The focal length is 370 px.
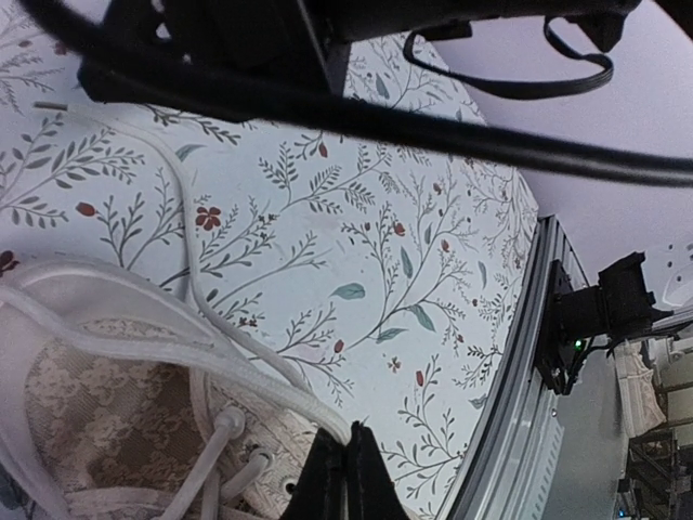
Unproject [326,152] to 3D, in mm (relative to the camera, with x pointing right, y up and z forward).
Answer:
(-12, 71, 249)

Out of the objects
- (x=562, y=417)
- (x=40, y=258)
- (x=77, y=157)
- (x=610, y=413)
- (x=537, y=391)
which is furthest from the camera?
(x=610, y=413)

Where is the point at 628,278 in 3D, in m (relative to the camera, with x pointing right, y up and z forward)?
(0.309, -0.026, 0.318)

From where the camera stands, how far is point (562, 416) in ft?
1.20

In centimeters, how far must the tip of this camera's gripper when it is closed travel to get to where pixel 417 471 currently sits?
15.4

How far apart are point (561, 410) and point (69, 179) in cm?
50.3

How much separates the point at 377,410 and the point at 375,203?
0.14 metres

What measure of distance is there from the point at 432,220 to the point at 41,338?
0.923 ft

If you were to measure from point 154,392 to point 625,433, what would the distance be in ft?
2.91

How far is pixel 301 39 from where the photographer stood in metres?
0.08

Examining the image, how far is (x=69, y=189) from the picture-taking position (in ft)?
0.45

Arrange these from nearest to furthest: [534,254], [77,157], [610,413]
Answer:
[77,157] < [534,254] < [610,413]

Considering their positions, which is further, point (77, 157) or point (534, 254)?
point (534, 254)

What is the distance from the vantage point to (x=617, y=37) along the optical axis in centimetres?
9.3

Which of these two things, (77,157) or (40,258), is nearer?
(40,258)

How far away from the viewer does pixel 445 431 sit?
236mm

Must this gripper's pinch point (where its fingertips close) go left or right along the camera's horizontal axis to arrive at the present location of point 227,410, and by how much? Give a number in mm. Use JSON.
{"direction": "left", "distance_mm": 37}

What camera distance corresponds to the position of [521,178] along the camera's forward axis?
498mm

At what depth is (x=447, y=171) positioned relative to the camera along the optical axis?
0.35 metres

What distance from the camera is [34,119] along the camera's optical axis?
129mm

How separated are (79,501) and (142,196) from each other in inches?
5.29

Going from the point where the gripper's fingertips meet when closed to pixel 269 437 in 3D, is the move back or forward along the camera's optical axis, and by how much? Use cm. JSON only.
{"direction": "forward", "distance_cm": 2.0}

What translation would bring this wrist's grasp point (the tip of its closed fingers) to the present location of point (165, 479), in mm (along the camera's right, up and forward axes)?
(-61, -25, 7)

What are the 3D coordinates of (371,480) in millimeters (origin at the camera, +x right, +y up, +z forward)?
(6, -47, 67)

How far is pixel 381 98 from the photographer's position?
0.32 meters

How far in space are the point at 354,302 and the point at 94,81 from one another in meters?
0.18

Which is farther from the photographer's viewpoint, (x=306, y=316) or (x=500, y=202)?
(x=500, y=202)
